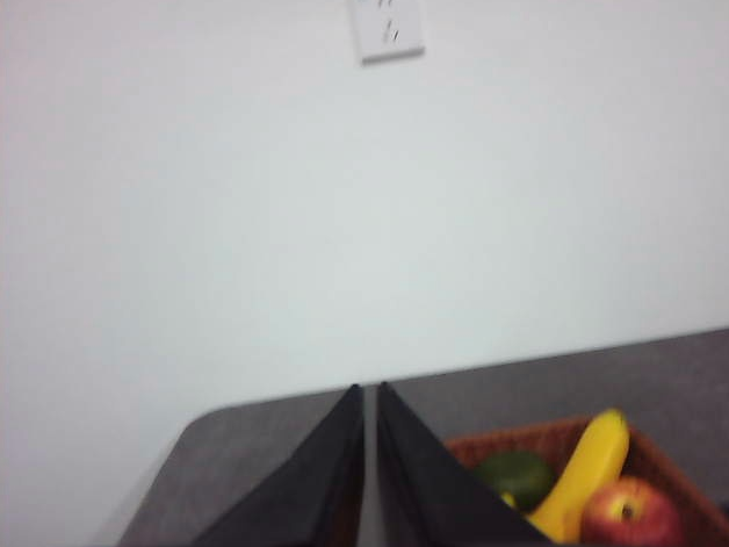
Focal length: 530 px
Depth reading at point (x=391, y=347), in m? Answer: 0.79 m.
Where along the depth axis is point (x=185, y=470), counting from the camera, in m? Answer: 0.65 m.
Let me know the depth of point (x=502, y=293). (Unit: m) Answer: 0.77 m.
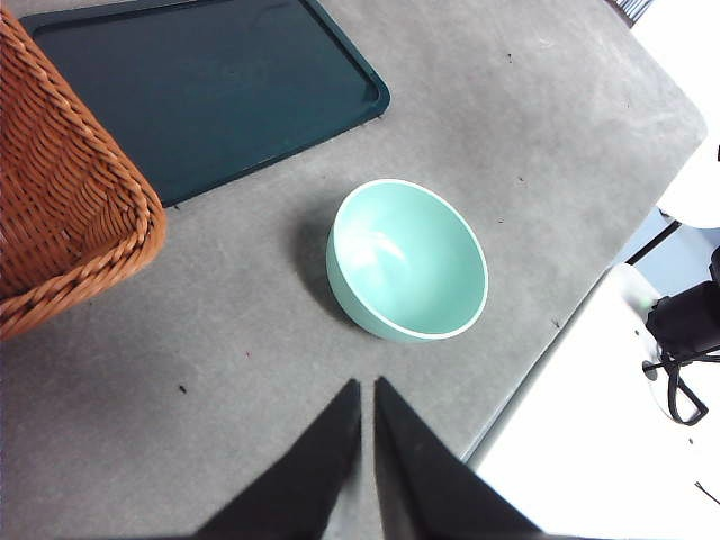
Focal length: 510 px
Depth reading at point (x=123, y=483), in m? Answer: 0.26 m.
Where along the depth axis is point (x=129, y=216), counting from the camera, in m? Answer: 0.27 m.
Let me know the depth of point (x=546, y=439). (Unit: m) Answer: 0.40 m.
